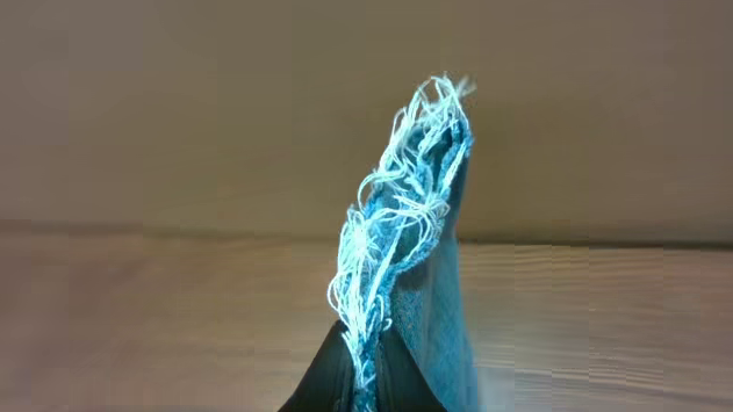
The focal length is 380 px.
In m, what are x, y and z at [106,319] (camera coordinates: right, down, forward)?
(-0.372, 0.163, 0.530)

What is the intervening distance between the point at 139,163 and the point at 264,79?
19.6 centimetres

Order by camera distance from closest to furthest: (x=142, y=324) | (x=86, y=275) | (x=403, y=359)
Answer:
(x=403, y=359)
(x=142, y=324)
(x=86, y=275)

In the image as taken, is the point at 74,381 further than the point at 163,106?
Yes

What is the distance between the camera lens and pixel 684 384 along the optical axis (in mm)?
390

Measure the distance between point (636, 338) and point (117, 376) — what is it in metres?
0.629

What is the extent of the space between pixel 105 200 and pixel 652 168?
62.2 centimetres

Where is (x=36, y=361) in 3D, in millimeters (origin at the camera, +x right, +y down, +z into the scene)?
(-451, 213, 507)

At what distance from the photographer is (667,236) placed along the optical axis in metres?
0.480

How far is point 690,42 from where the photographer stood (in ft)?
0.859

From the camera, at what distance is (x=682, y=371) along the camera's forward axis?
0.397m

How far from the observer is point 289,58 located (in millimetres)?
278

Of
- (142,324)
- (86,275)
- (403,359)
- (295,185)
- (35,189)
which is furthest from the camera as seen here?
(86,275)

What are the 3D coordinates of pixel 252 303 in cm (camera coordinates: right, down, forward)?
(-15.5, 13.3, 51.3)

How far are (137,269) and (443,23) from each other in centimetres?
56.1

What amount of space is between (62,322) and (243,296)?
0.275 metres

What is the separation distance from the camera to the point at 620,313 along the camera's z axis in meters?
0.439

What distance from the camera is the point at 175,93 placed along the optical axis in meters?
0.310

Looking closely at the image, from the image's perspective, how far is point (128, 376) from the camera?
47.7 cm

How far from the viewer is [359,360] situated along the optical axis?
76 millimetres

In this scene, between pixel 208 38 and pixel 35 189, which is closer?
pixel 208 38

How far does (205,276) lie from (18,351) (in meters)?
0.272

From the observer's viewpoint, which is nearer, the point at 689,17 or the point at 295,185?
the point at 689,17
